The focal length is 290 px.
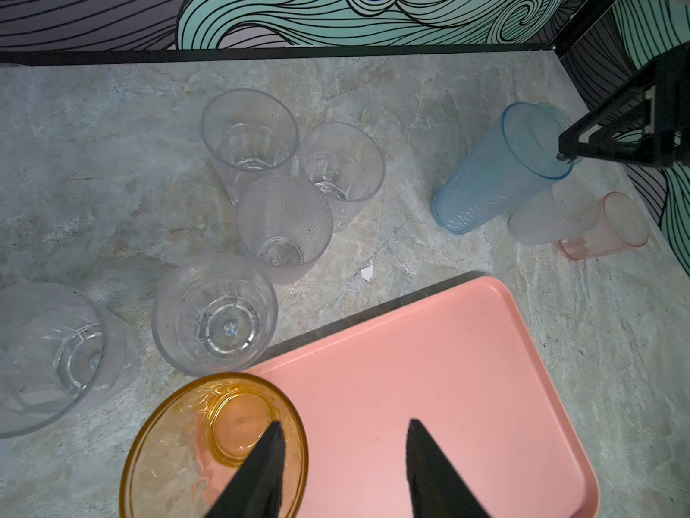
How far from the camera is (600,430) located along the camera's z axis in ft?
1.168

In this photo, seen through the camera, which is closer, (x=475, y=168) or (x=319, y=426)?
(x=319, y=426)

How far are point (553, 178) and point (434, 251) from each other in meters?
0.145

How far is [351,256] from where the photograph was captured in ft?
1.138

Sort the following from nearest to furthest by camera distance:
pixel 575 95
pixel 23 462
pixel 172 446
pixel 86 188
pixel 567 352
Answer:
pixel 172 446, pixel 23 462, pixel 86 188, pixel 567 352, pixel 575 95

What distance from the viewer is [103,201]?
0.297 metres

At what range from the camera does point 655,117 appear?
20.1cm

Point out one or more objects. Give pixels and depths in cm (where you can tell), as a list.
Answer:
- tall amber glass [215, 443]
- white scrap [366, 272]: 34.5 cm
- tray [452, 380]: 32.9 cm

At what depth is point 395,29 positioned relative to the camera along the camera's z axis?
48.9 centimetres

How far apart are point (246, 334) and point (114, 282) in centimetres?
13.2

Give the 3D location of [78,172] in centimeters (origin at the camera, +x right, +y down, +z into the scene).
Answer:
(-27.3, -8.3, 30.0)

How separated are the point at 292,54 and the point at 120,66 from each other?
220 millimetres

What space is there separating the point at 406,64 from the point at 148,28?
36.2 cm

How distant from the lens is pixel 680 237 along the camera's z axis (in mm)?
546

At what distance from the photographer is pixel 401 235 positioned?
0.373m

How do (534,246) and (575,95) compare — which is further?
(575,95)

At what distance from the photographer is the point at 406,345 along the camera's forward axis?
0.328 metres

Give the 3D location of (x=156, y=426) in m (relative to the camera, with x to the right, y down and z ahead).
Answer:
(-0.090, 0.075, 0.138)
